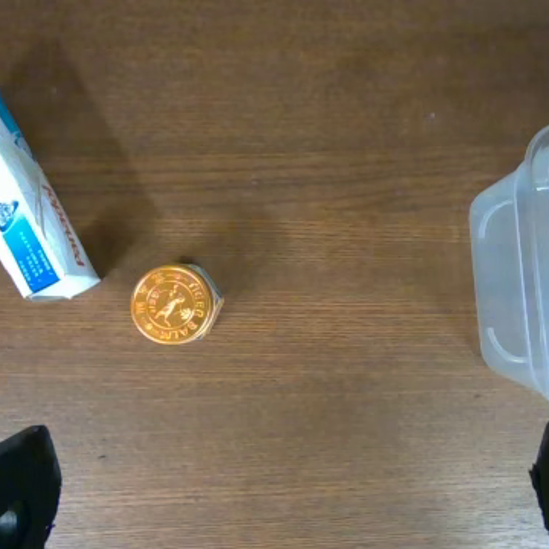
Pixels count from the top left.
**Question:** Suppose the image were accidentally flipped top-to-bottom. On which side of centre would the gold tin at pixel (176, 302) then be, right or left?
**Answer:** left

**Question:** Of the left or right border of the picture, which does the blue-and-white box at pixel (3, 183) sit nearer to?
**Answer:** left

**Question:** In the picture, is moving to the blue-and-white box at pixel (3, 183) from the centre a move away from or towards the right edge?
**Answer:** away from

